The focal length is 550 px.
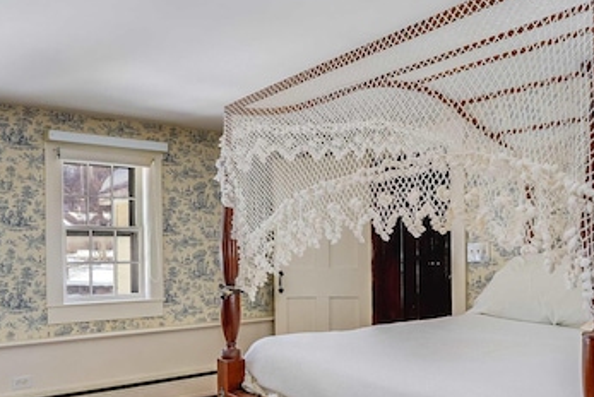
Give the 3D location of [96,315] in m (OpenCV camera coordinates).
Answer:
(-1.49, 0.87, 3.92)

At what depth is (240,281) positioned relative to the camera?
7.28ft

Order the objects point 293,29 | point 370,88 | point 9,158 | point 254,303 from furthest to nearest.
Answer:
point 254,303, point 9,158, point 293,29, point 370,88

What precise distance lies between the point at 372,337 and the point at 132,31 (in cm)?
175

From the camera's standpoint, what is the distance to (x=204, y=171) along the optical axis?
4.60 metres

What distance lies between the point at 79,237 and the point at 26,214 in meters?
0.43

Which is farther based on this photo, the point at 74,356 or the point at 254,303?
the point at 254,303

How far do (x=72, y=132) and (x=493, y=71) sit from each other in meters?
3.13

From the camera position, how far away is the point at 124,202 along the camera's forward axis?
427cm

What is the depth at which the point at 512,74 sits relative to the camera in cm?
164

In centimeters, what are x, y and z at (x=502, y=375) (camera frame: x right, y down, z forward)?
(58, 51, 160)

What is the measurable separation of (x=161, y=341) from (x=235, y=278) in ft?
7.44

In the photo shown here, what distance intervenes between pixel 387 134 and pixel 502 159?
42cm

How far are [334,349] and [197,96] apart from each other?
2192 mm

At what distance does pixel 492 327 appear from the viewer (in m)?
2.59

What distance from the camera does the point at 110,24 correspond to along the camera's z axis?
2.48 metres

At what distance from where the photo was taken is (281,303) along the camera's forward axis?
4.72 meters

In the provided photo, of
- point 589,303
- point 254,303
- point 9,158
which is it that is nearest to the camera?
point 589,303

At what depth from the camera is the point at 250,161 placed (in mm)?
2116

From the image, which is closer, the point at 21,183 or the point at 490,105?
the point at 490,105

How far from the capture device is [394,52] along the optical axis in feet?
5.75

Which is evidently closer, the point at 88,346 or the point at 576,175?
the point at 576,175

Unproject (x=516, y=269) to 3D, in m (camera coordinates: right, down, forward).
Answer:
(1.16, 0.39, 3.05)
